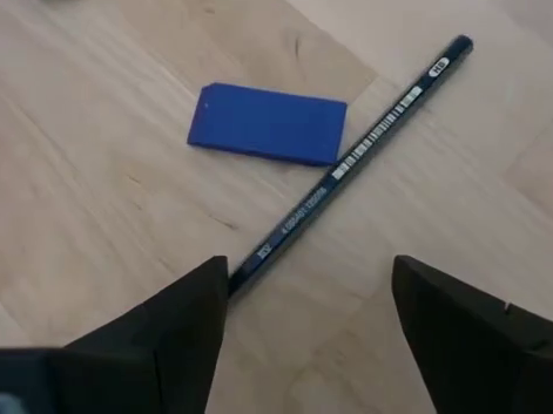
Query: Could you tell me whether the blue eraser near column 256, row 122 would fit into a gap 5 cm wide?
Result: yes
